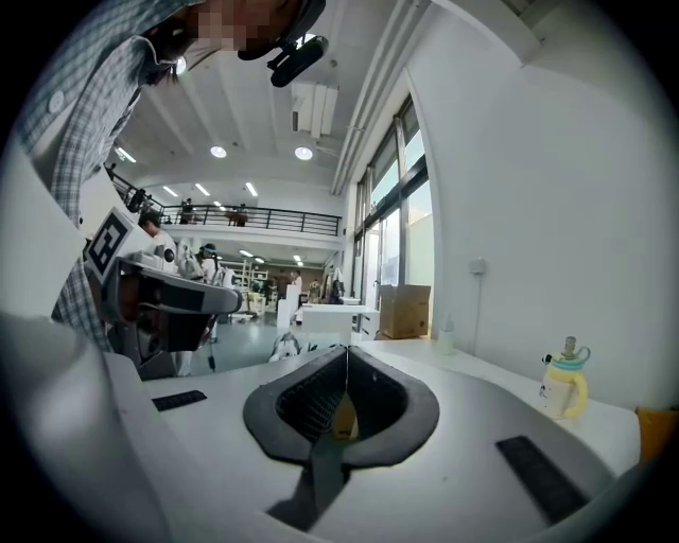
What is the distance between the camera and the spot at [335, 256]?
roughly 5.42 m
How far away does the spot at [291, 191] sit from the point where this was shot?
roughly 5.12 m
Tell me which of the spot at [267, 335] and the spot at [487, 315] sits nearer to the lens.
the spot at [487, 315]
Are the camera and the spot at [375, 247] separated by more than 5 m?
no
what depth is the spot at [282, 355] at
roughly 1.37 m
